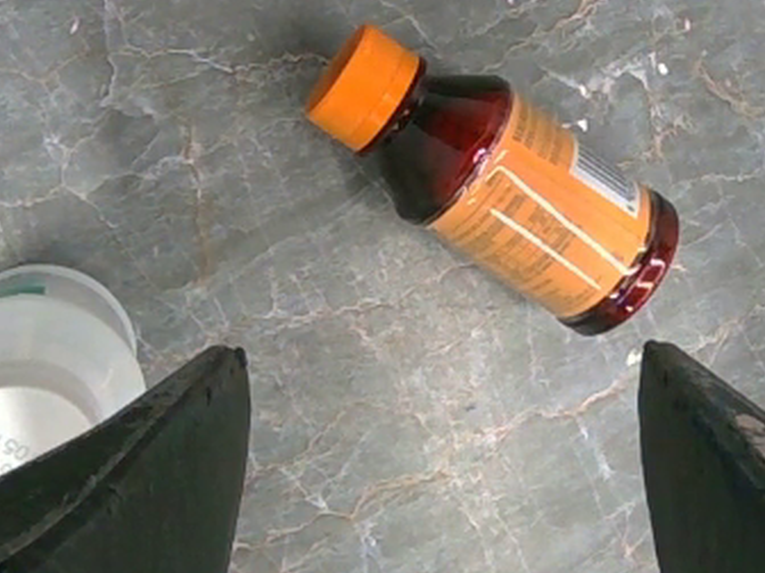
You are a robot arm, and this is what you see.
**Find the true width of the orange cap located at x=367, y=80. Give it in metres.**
Roughly 0.018 metres

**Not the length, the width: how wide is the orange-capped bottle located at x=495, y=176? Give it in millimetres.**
Roughly 39 millimetres

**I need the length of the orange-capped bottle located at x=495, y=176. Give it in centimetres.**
Roughly 10.0 centimetres

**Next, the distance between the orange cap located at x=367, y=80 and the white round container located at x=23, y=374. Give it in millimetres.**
Roughly 107 millimetres

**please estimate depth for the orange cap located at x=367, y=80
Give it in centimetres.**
Roughly 23.6 centimetres

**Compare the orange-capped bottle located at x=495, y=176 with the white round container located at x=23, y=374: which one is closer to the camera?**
The white round container

